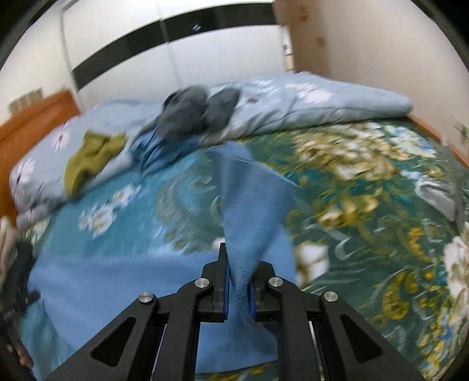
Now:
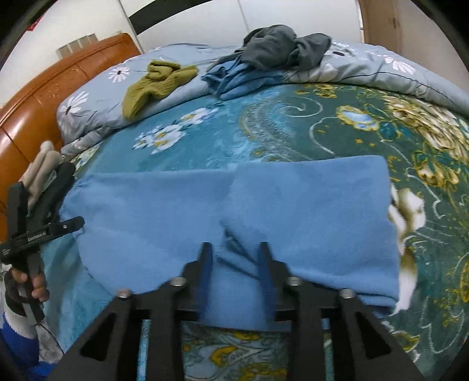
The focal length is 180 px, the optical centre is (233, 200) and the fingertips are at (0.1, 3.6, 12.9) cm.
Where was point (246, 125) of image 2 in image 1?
[161, 207]
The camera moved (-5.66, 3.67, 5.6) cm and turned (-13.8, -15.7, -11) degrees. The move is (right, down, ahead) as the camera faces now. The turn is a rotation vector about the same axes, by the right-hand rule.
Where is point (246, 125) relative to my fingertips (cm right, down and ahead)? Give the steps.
Match in image 1: (161, 207)
Lens distortion: too large to triangulate
Depth by eye ≈ 27.2 cm
Right of the camera ≈ 2.1 cm
Down from the camera ≈ -12.1 cm
Offset = (right, down, depth) − fingertips = (2.1, -12.1, 27.2) − (0.1, 3.6, 12.9) = (2.0, -15.7, 14.3) cm
If I closed now, would that point be between the fingertips? no
